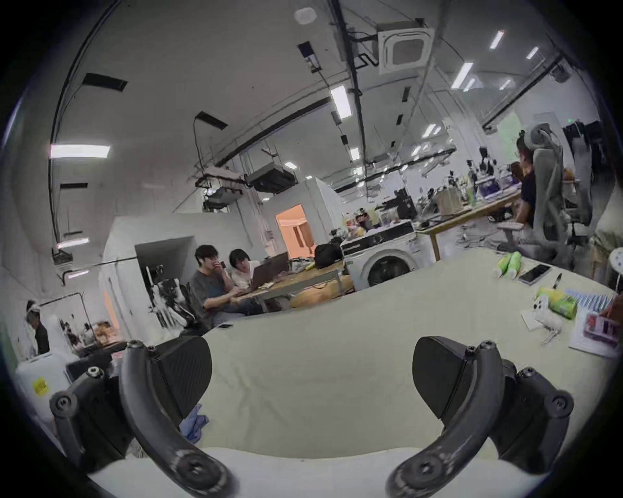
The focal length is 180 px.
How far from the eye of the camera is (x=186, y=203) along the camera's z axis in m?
5.847

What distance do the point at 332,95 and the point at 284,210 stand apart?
14.388 feet

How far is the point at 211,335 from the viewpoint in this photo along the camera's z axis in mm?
1080

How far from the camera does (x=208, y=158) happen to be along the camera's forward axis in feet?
17.283

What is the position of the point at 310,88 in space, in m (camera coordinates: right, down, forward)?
(-0.029, -4.603, 3.964)

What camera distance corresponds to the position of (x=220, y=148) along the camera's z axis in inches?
200.35

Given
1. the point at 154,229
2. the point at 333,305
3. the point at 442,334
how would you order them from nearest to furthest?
1. the point at 442,334
2. the point at 333,305
3. the point at 154,229

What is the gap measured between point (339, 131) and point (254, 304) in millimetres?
7890

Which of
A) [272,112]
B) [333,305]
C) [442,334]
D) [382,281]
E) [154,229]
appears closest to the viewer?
[442,334]

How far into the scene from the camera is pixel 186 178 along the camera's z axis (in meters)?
5.757

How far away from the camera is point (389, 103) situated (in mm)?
5344

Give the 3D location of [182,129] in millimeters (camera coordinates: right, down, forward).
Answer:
(-3578, -3326, 3598)

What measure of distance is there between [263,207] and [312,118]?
12.618 feet

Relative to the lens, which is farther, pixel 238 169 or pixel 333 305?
pixel 238 169

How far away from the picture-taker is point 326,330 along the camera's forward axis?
73.0cm

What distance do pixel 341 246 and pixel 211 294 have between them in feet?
4.107

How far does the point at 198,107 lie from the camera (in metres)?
3.186

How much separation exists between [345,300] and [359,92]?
4.179 meters

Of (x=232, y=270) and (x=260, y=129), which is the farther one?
(x=260, y=129)

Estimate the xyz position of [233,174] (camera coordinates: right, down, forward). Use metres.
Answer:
(-2.104, -2.017, 4.471)

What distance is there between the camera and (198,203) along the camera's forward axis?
18.932 ft

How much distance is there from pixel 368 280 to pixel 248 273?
4.174 ft
